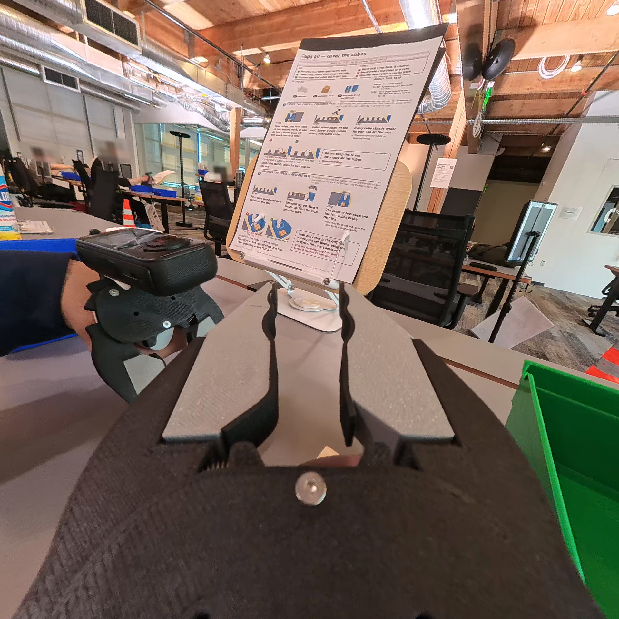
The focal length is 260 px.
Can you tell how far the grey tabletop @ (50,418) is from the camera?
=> 25.7 centimeters, roughly.
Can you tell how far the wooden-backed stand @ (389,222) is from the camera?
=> 42.0 centimeters, roughly.
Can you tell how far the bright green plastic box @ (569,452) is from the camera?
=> 28.3 centimeters, roughly.
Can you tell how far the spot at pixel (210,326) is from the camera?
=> 24.4 centimeters, roughly.
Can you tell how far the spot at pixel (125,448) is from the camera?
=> 6.0 centimeters, roughly.
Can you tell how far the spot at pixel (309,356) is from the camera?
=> 42.5 centimeters, roughly.
